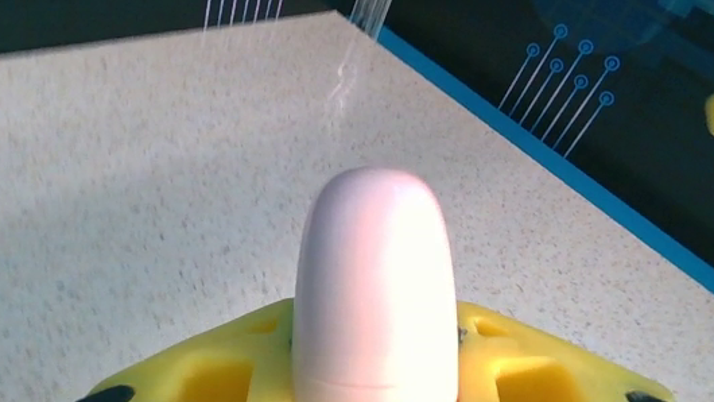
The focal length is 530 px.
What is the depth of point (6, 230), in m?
0.35
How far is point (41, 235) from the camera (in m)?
0.35
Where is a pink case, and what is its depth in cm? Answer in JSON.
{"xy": [375, 316], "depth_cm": 6.1}
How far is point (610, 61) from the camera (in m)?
0.62
